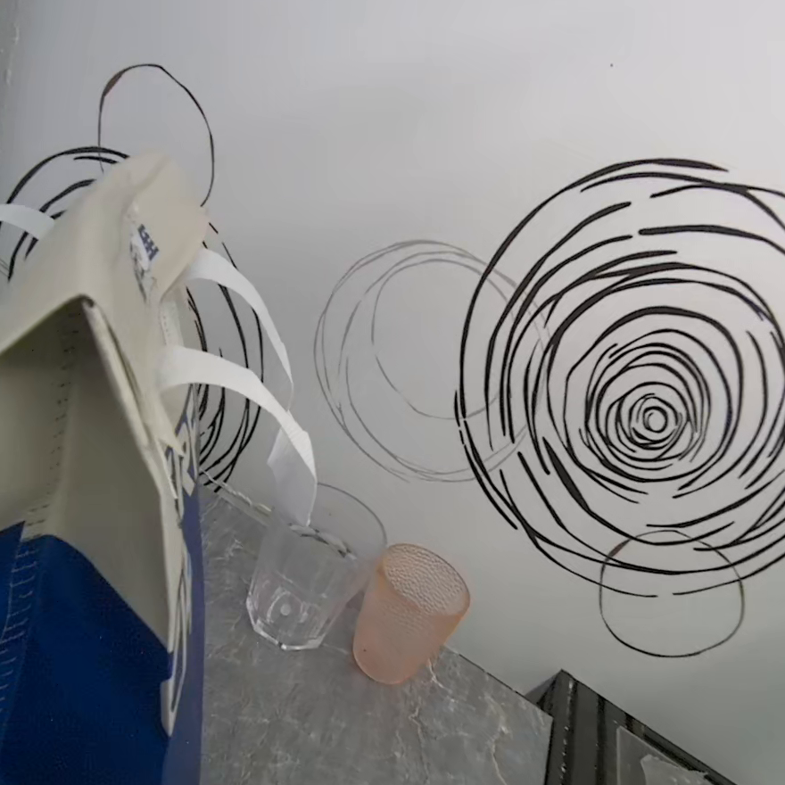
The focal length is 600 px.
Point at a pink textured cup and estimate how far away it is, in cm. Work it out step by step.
Pixel: (411, 626)
Opposite edges: (362, 600), (451, 634)
Apparent size = √((451 − 362)² + (634 − 600)²) = 95 px
True size ≈ 6.7 cm
Distance from the camera = focal length × true size / apparent size = 600 × 6.7 / 95 = 42.3 cm
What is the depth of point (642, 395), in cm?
47.8
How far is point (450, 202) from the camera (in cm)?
47.3
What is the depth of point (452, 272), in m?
0.488
